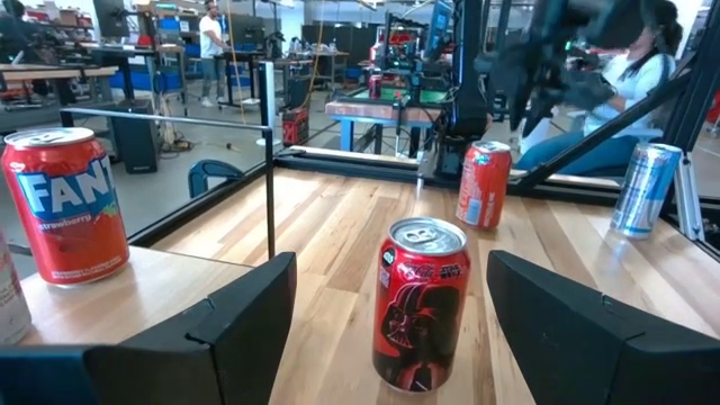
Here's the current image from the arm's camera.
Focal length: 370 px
Looking at the gripper, is the silver lid at pixel (429, 236) off to its left or its right?
Looks like right.
The red Coca-Cola can at pixel (423, 271): how far in front of the fingers, along the direction the hand points?
I'd say 0.107 meters.
i need the depth for the silver lid at pixel (429, 236)
0.253 meters from the camera.
Measure the sideways offset of the red Coca-Cola can at pixel (423, 271) from the jaws.
Around 0.028 meters right.
by how far is the red Coca-Cola can at pixel (423, 271) above or below the gripper axis in the wrist cam image
Approximately 0.063 meters down.
